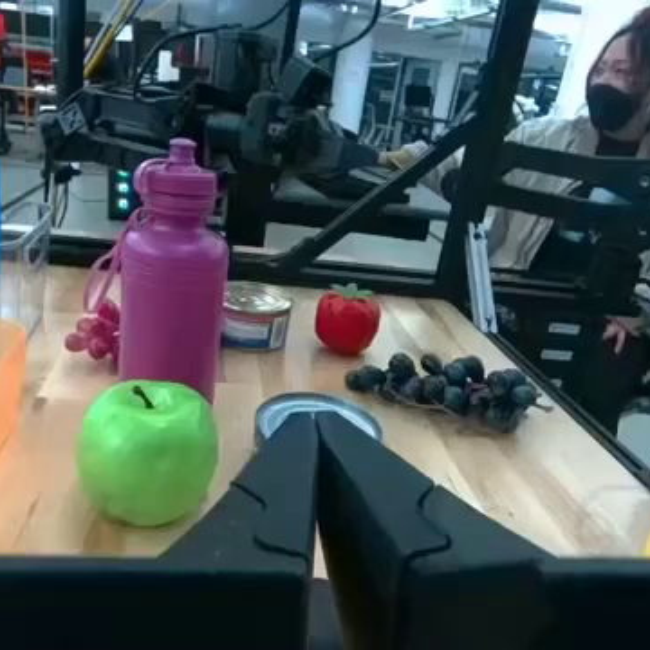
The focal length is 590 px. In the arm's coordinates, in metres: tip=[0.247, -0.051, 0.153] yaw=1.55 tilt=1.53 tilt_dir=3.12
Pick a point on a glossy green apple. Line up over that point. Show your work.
Glossy green apple: at (145, 450)
Where the gripper would land: below the picture
Error right in the picture ≈ -0.057 m
Error up in the picture ≈ 0.159 m
Picture right, in the arm's axes = (cos(yaw), sin(yaw)) = (cos(1.55), sin(1.55)) = (0.021, 1.000)
Picture up, in the arm's axes = (-sin(yaw), cos(yaw)) = (-1.000, 0.021)
Move = error right × picture right + error up × picture up = -0.057 × (0.021, 1.000) + 0.159 × (-1.000, 0.021) = (-0.160, -0.054) m
Goal = tip + move = (0.247, -0.051) + (-0.160, -0.054) = (0.087, -0.105) m
Length of the move = √((-0.160)² + (-0.054)²) = 0.169 m
Lined up before the move (within 0.02 m)? 0.169 ≥ 0.02, so no
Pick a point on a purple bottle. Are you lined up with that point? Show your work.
Purple bottle: at (174, 253)
Where the gripper would land: below the picture
Error right in the picture ≈ -0.064 m
Error up in the picture ≈ 0.280 m
Picture right, in the arm's axes = (cos(yaw), sin(yaw)) = (cos(1.55), sin(1.55)) = (0.021, 1.000)
Picture up, in the arm's axes = (-sin(yaw), cos(yaw)) = (-1.000, 0.021)
Move = error right × picture right + error up × picture up = -0.064 × (0.021, 1.000) + 0.280 × (-1.000, 0.021) = (-0.281, -0.058) m
Goal = tip + move = (0.247, -0.051) + (-0.281, -0.058) = (-0.034, -0.109) m
Length of the move = √((-0.281)² + (-0.058)²) = 0.287 m
Lined up (within 0.02 m)? 0.287 ≥ 0.02, so no
